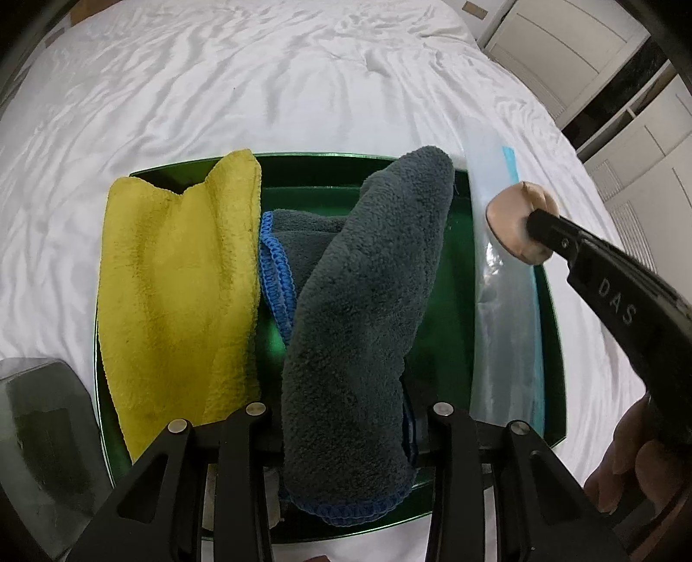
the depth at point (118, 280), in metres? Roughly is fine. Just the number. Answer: 0.09
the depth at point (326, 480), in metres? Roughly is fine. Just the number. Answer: 0.06
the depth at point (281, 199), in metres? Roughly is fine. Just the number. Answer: 0.16
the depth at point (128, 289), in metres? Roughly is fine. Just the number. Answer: 0.09
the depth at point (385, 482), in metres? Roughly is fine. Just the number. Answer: 0.06
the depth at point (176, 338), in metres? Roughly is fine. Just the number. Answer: 0.11
